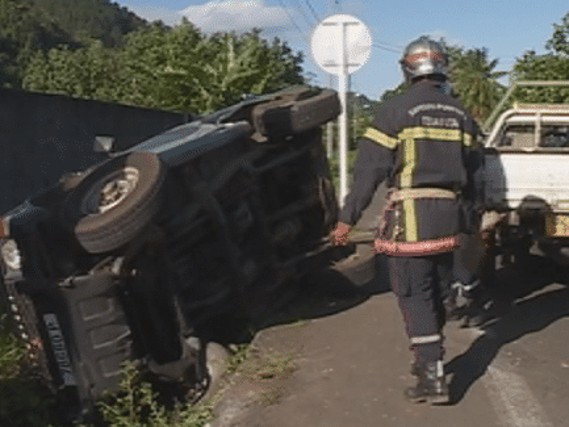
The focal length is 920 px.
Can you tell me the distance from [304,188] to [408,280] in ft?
7.78

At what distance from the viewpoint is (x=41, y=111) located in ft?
35.8

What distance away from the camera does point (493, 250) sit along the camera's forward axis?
8.54 m

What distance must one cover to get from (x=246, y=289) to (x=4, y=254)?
1.86 meters

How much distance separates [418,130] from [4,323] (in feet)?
11.3

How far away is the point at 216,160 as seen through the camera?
6331 millimetres

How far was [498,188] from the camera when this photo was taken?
832cm

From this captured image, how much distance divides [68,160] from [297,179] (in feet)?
16.5

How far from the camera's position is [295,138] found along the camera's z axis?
24.3ft

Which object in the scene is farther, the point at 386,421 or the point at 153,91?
the point at 153,91

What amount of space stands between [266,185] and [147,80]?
18840 mm

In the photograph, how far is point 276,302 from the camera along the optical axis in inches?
288

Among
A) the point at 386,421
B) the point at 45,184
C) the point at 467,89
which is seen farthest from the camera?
the point at 467,89

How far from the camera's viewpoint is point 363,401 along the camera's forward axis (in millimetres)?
5286

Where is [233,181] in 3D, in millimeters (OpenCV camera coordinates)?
(-355, -218, 6399)

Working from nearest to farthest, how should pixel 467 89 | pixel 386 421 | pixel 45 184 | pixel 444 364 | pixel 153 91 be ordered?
pixel 386 421
pixel 444 364
pixel 45 184
pixel 153 91
pixel 467 89

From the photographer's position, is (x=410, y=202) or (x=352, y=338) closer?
(x=410, y=202)

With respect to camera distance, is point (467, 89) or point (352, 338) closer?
point (352, 338)

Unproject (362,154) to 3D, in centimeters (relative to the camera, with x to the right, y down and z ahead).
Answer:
(45, -35, 542)

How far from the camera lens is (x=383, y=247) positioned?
5.43 metres

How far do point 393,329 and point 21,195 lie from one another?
5217 millimetres

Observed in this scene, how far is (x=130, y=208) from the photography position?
5090 mm

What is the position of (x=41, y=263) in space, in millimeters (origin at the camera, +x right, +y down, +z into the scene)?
(-1346, 276, 5106)
